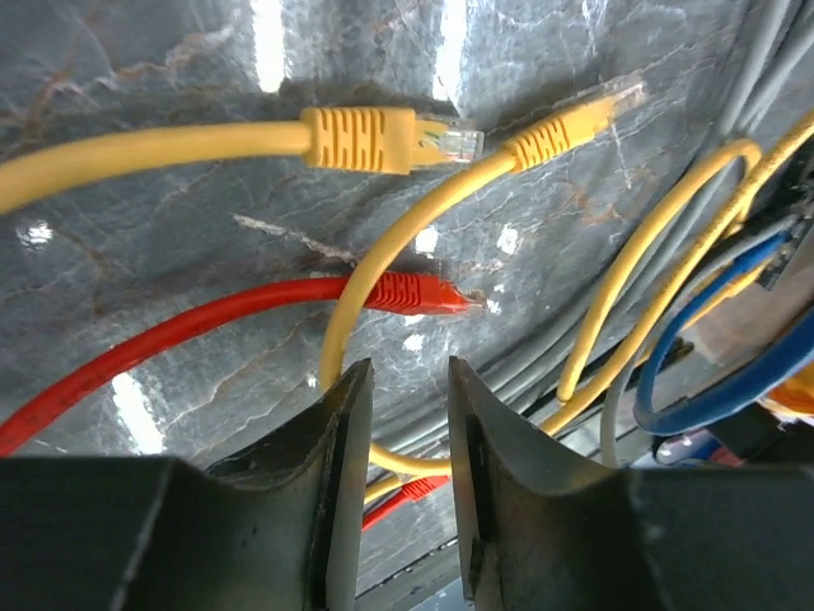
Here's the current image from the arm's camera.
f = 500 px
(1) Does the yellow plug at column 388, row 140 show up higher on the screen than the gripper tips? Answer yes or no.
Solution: yes
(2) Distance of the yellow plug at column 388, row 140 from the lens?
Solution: 104 mm
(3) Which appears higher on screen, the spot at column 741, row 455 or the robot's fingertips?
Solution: the robot's fingertips
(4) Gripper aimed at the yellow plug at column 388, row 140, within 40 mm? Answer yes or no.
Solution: no
